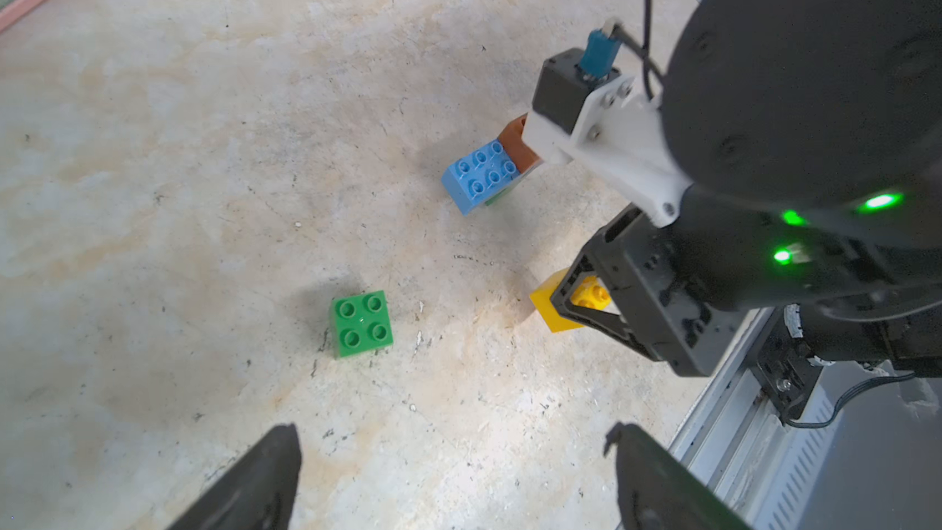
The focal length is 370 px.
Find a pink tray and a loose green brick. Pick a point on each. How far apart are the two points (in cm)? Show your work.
Pink tray: pixel (14, 8), depth: about 22.9 cm
Loose green brick: pixel (361, 324), depth: about 21.9 cm
Gap in the image plane: about 28.1 cm
Depth gap = 22.9 - 21.9 = 1.0 cm
Total distance = sqrt(gap in the image plane^2 + depth gap^2) = sqrt(28.1^2 + 1.0^2) = 28.1 cm
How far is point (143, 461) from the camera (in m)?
0.20
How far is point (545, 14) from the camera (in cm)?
43.5
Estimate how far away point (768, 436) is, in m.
0.35
